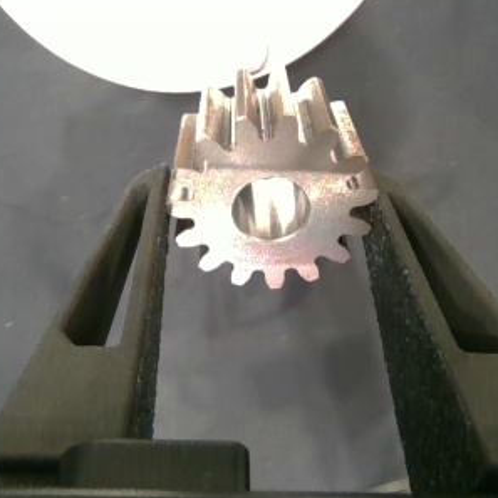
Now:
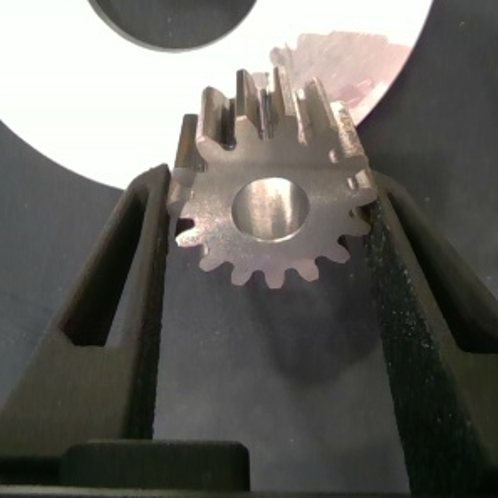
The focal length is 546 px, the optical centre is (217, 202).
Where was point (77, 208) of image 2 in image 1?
[85, 111]
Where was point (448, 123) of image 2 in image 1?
[419, 18]
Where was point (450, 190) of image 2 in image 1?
[420, 81]
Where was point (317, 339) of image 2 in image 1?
hidden
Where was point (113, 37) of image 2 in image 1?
out of view
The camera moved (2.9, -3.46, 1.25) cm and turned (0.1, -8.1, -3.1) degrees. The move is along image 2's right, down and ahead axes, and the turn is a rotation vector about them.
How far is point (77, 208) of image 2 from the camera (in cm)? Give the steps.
Same point in image 1: (85, 111)
Lens distortion: small
Without the rotation = (85, 111) rotated by (-0.1, 8.1, 3.1) degrees = (169, 109)
Parallax in y = 109 - 208 = -99 px
Pixels from centre = 109 - 202 = -93 px
Depth = (focal length * move down - pixels from centre * move ahead) / parallax = (546 * (-3.46) - (-93) * 1.25) / (-99) = (-1889.16 - (-116.25)) / (-99) = -1772.91 / (-99) = 17.9 cm
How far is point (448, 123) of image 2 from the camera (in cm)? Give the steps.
Same point in image 1: (419, 18)
Lens distortion: small
Without the rotation = (419, 18) rotated by (-0.1, 8.1, 3.1) degrees = (523, 21)
Parallax in y = 21 - 123 = -102 px
Pixels from centre = 21 - 202 = -181 px
Depth = (focal length * move down - pixels from centre * move ahead) / parallax = (546 * (-3.46) - (-181) * 1.25) / (-102) = (-1889.16 - (-226.25)) / (-102) = -1662.91 / (-102) = 16.3 cm
